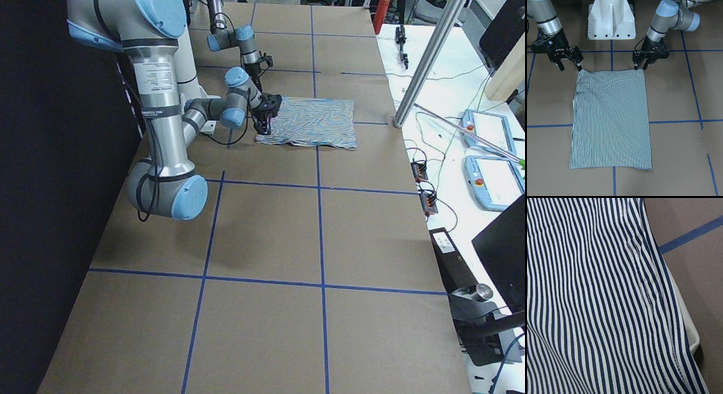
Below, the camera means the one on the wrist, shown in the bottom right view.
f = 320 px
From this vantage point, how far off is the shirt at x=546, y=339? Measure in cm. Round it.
34 cm.

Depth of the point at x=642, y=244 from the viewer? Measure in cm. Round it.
32 cm.

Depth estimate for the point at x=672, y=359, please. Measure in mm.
256 mm.

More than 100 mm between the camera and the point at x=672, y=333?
Yes.

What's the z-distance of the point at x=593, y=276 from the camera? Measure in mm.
349 mm.

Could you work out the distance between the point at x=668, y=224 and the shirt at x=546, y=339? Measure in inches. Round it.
7 in.

